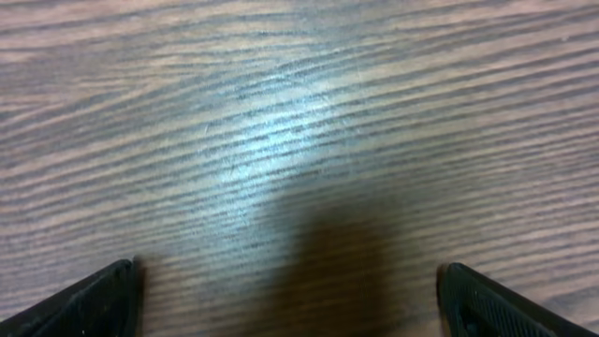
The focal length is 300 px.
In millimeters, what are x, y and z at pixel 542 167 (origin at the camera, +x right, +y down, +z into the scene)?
(79, 0, 97)

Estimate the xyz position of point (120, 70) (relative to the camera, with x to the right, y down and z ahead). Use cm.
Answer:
(-5.9, -3.2, 10.0)

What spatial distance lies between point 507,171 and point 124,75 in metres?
0.129

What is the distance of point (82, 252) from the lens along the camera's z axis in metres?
0.098

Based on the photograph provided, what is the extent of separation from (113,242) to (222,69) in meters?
0.067

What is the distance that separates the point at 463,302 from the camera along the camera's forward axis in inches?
3.31

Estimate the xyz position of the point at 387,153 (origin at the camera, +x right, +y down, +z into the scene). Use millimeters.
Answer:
(29, -5, 98)

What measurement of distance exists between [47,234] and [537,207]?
159mm

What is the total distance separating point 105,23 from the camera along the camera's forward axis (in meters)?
0.101

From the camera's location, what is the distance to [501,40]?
0.099m

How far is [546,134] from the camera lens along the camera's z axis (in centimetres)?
9.7

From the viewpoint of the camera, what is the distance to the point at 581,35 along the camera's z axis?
98 millimetres

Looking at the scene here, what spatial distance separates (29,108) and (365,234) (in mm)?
119

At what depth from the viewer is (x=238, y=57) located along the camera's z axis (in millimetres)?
100

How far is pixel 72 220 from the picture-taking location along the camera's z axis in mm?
99

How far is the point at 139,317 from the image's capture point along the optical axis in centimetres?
9.7

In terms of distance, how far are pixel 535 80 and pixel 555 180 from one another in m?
0.033

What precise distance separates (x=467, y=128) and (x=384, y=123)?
0.027 meters
